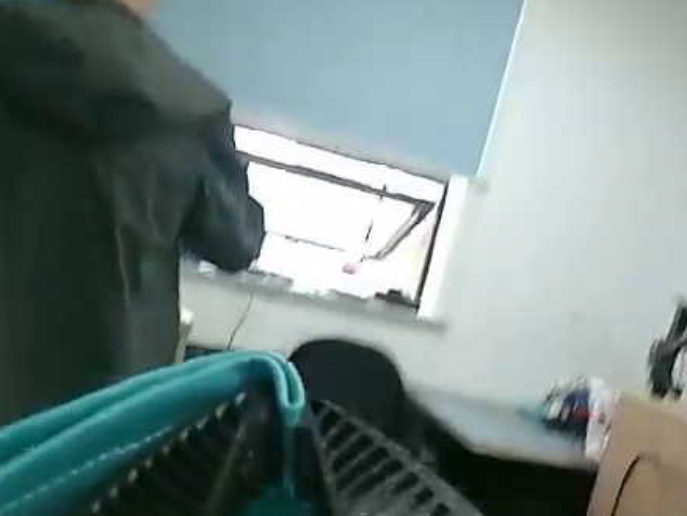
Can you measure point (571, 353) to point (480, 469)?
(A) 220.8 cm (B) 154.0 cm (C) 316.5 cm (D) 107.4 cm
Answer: D
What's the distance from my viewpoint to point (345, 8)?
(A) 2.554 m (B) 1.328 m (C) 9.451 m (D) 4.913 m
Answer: A
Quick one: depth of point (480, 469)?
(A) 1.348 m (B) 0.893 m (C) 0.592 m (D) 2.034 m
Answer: D
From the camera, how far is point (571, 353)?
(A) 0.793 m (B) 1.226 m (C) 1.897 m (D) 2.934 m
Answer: D
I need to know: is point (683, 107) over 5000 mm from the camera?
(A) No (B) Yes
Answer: A
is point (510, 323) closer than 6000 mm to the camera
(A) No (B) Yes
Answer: B
